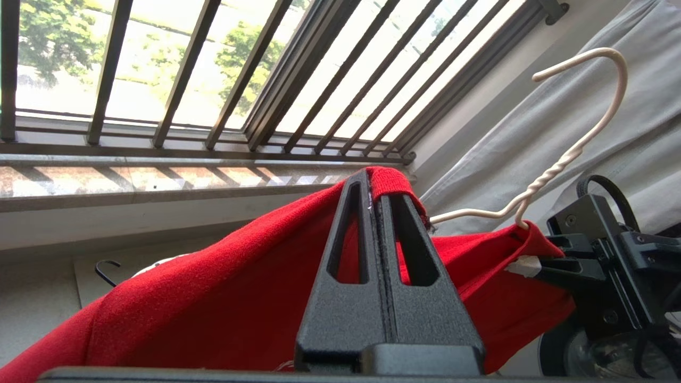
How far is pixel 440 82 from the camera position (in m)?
1.256

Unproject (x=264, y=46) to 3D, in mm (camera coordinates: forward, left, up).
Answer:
(725, 162, 315)

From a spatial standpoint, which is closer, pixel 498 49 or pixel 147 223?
pixel 147 223

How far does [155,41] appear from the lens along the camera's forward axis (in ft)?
2.092

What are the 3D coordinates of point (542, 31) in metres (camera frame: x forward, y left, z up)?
(1.156, -0.677, 0.554)

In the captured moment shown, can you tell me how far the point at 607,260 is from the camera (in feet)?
0.895

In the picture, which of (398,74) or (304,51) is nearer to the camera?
(304,51)

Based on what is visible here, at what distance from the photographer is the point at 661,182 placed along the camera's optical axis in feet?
2.051

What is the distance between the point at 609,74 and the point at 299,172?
0.843 m

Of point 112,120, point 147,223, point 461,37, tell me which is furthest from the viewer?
point 461,37

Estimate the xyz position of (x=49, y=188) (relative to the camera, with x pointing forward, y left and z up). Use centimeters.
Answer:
(66.7, 56.7, 1.6)

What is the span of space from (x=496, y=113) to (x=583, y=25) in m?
0.365

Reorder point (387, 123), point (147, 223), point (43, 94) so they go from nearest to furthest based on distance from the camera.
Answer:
point (43, 94), point (147, 223), point (387, 123)

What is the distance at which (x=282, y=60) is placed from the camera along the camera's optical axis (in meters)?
0.869

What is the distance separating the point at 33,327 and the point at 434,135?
1416mm

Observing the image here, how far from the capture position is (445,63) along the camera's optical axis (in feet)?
3.700

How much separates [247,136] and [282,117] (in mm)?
115

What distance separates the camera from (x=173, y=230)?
38.95 inches

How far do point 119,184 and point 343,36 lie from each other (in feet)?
2.069

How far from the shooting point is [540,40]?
1167mm

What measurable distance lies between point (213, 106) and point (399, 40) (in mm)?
521

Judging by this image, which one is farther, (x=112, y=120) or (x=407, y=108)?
(x=407, y=108)

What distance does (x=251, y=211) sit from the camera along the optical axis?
1.113 m
